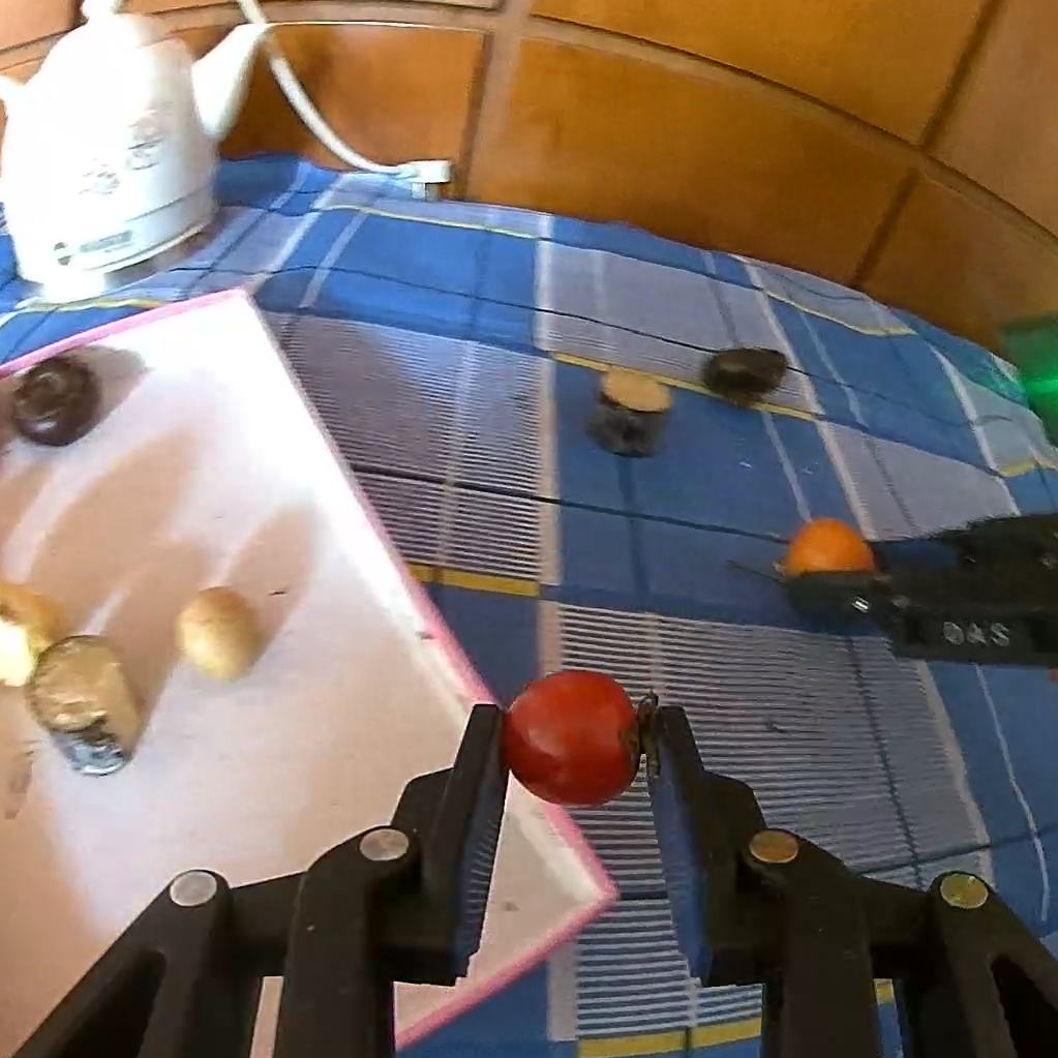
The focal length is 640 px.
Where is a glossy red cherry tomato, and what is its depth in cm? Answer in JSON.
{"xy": [570, 729], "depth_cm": 10.5}
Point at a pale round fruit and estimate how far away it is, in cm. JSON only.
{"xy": [219, 636], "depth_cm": 16.1}
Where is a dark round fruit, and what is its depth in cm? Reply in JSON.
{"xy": [53, 402], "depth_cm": 19.6}
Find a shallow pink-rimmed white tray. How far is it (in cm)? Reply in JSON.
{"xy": [208, 473], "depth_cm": 22.0}
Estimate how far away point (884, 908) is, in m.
0.064
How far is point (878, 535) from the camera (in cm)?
31.2
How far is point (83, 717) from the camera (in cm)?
12.9
